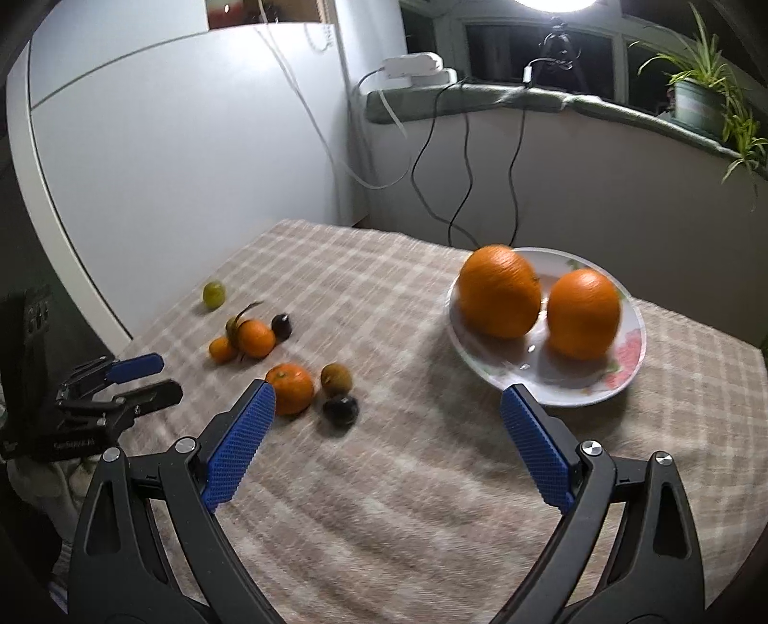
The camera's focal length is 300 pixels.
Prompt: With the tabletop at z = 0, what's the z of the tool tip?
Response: about 3.2 inches

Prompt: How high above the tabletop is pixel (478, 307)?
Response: about 2.0 inches

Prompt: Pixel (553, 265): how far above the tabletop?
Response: about 1.1 inches

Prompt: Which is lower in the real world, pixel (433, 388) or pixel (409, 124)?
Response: pixel (433, 388)

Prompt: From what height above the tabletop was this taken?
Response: about 7.6 inches

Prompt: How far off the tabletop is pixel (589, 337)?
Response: about 1.9 inches

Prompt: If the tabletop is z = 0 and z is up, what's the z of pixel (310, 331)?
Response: about 0.0 inches

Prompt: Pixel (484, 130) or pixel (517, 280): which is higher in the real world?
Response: pixel (484, 130)

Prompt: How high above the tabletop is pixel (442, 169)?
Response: about 0.9 inches

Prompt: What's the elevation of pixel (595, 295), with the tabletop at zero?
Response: about 2.7 inches

